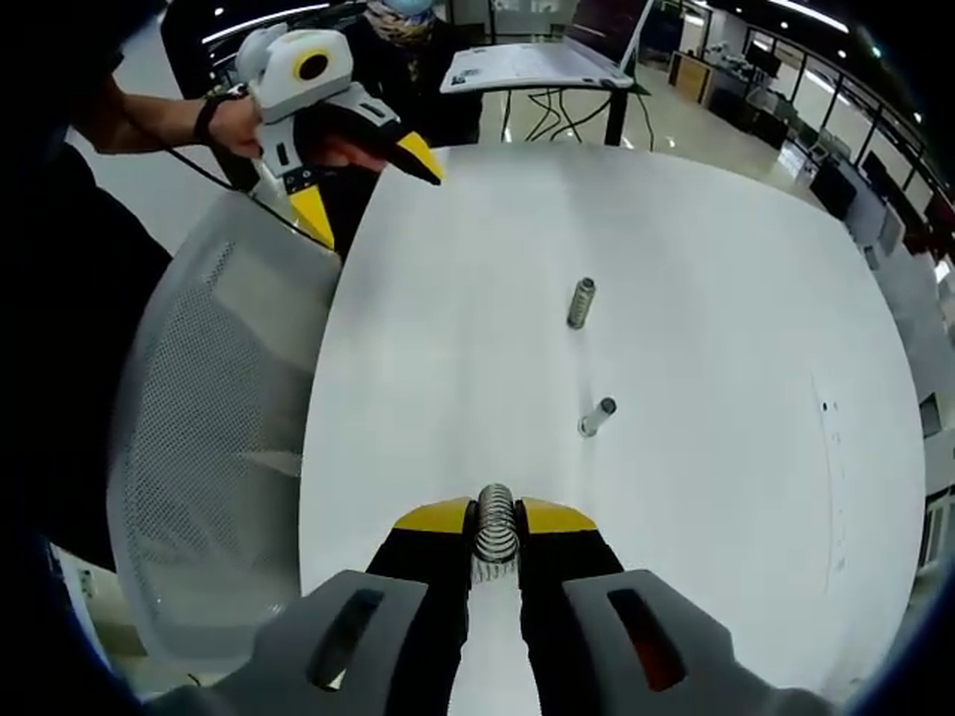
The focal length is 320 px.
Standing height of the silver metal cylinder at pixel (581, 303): 6 centimetres
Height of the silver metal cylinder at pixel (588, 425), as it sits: 6 centimetres
